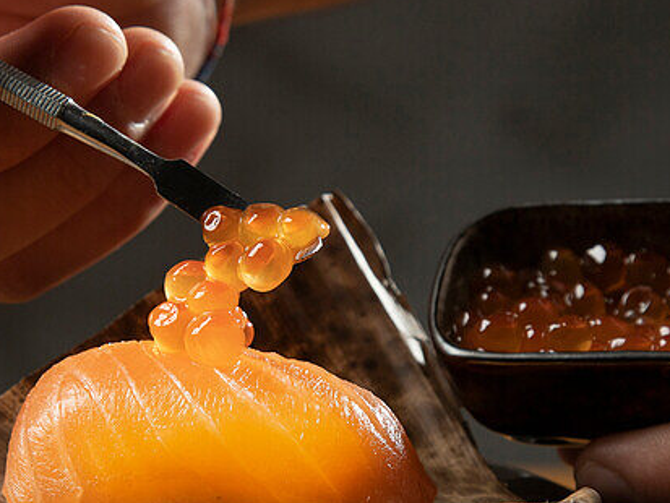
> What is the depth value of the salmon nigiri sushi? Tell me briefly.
Around 34.5 centimetres.
